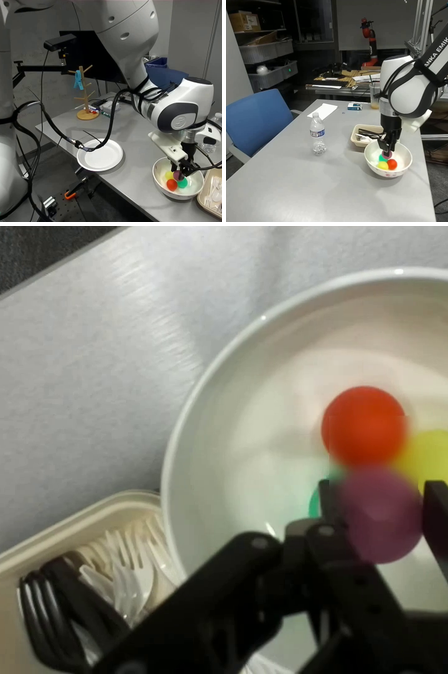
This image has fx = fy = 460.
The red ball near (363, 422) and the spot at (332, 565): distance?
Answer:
Around 12.0 cm, point to point.
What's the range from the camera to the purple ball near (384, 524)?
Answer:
That's 16.5 cm.
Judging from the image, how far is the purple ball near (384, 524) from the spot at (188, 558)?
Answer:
About 8.4 cm.
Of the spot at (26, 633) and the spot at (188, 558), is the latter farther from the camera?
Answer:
no
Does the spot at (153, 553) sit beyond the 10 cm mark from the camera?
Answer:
yes
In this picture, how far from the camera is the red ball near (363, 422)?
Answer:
Roughly 20.7 cm from the viewpoint.
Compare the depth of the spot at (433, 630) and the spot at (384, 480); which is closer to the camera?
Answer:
The spot at (433, 630), I think.
